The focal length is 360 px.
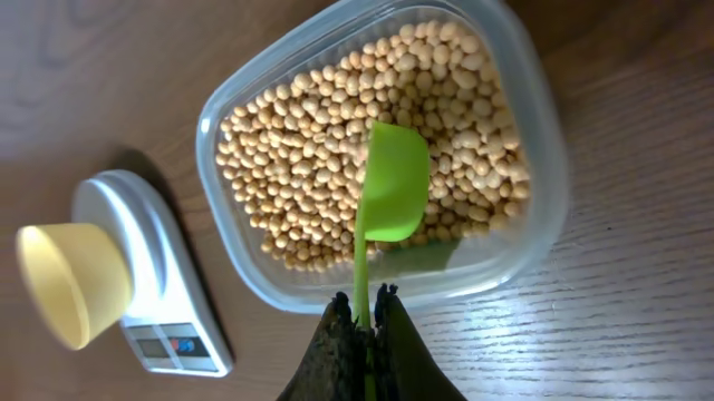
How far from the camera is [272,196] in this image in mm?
190

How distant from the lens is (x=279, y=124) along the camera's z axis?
17.3 cm

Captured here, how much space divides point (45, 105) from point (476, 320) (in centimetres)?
52.6

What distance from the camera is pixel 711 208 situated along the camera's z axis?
0.145 m

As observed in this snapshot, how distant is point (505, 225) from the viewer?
139mm

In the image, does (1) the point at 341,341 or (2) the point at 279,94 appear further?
(2) the point at 279,94

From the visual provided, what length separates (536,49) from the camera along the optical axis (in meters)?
0.164

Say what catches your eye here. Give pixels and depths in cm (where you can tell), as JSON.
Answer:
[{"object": "green scoop", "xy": [393, 183], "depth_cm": 11.8}, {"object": "clear tub", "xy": [548, 167]}]

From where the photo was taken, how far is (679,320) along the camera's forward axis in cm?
15.9

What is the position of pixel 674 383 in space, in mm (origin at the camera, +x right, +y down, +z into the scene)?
(147, 85, 165)

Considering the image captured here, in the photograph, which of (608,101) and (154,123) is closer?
(608,101)

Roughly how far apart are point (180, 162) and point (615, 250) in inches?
12.51

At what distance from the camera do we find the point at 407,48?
0.463 feet

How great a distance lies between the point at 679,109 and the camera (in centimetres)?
14.4

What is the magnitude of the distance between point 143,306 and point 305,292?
25.4 centimetres

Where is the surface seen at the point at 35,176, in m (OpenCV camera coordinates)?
(-0.439, -0.030, 0.494)

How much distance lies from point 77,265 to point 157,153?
0.373 feet

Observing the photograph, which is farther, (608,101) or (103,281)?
(103,281)
